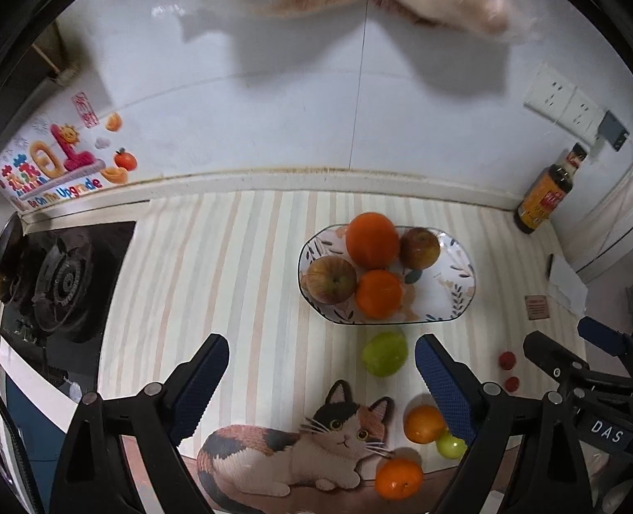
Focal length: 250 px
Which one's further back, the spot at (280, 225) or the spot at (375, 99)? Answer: The spot at (280, 225).
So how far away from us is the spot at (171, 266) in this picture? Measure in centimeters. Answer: 38.9 cm.
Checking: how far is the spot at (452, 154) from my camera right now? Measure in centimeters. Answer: 36.7 cm.
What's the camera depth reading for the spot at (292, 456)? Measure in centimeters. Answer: 25.6 cm.
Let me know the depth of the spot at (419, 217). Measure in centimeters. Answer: 43.2 cm.
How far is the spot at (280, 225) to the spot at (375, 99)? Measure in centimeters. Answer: 25.4 cm.
